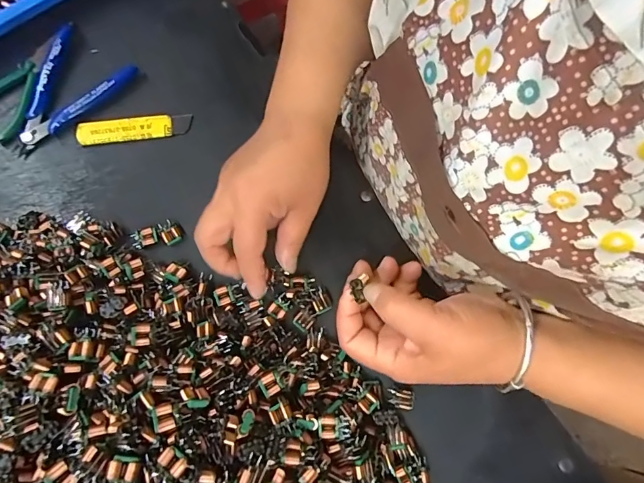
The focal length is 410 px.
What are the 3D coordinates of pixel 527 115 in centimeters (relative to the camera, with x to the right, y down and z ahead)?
(9.1, -5.6, 18.8)

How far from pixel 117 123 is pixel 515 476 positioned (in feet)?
1.393

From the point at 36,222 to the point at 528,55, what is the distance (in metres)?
0.355

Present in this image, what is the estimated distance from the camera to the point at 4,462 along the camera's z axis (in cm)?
21.1

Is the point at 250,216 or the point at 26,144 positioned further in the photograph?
the point at 26,144

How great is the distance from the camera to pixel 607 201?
17.7 centimetres

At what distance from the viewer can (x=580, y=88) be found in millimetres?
167

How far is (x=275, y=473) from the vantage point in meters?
0.245

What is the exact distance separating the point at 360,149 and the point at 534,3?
7.55 inches

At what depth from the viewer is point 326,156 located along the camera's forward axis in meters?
0.297

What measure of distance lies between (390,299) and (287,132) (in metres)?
0.133

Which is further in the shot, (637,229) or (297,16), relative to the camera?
(297,16)

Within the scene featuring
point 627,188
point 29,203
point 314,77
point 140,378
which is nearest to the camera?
point 627,188

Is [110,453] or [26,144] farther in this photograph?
[26,144]

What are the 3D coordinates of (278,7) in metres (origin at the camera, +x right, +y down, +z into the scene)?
(-0.110, -0.582, 1.027)

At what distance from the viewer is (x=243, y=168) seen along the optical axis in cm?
28.3

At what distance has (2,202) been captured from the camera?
0.338 meters

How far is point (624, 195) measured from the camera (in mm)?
171

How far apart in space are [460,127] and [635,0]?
78 mm

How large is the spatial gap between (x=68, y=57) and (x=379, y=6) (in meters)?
0.292

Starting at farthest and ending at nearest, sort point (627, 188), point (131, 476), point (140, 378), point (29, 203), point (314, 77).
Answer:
point (29, 203) > point (314, 77) > point (140, 378) > point (131, 476) > point (627, 188)

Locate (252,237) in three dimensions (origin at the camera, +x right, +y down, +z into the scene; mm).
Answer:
(-48, -3, 282)

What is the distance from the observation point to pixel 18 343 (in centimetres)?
25.0
